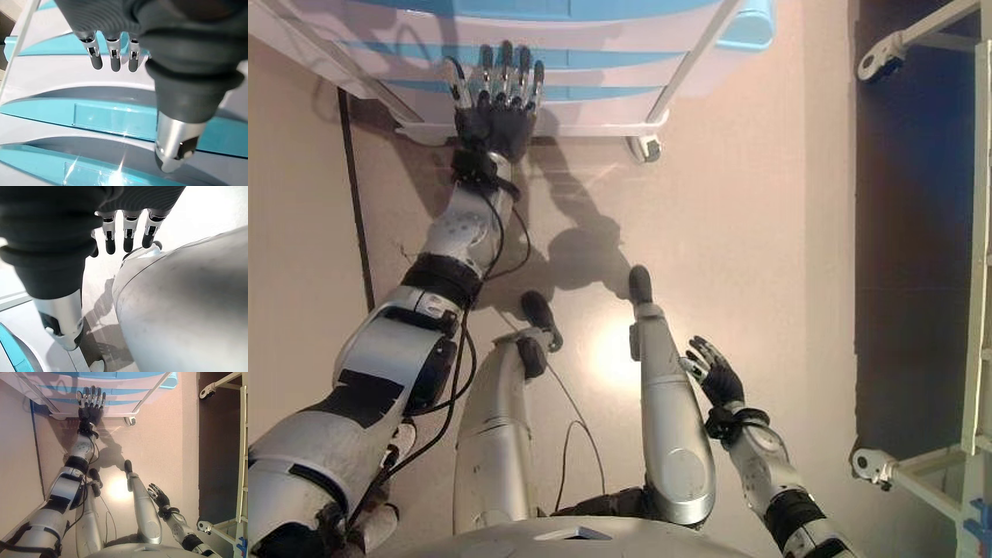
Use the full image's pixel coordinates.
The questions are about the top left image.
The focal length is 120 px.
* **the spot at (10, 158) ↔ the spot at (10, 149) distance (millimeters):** 10
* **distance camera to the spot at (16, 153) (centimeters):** 13
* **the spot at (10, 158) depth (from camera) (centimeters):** 13
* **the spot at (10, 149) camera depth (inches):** 5
